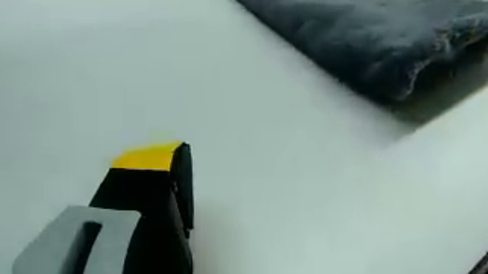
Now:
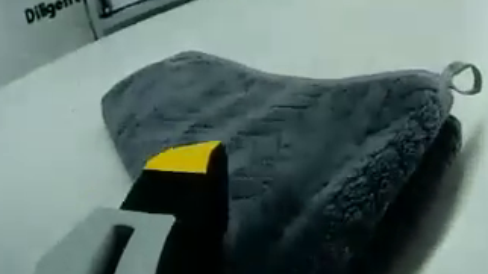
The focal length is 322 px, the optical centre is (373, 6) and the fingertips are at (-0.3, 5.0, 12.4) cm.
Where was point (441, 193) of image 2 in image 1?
[478, 72]
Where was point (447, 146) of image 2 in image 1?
out of view
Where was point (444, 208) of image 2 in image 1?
[477, 81]
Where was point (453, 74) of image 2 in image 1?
out of view
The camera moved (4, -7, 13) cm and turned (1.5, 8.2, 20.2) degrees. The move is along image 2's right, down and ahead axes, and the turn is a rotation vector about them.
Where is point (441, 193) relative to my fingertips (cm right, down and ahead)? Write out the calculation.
In image 1: (478, 72)
Lens distortion: too large to triangulate
Depth by eye ~ 15.6 cm
Right of the camera ~ 3.8 cm
Down from the camera ~ 10.5 cm
Offset = (right, down, depth) - fingertips = (3.8, 10.5, 15.6) - (-0.3, 5.0, 12.4) = (4.1, 5.5, 3.2) cm
Between the fingers? no
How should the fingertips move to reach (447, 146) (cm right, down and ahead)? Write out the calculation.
In image 1: out of view, so can't triangulate
Depth by eye ~ 17.4 cm
Right of the camera ~ 4.4 cm
Down from the camera ~ 8.3 cm
Offset = (right, down, depth) - fingertips = (4.4, 8.3, 17.4) - (-0.3, 5.0, 12.4) = (4.7, 3.3, 5.0) cm
Between the fingers? no
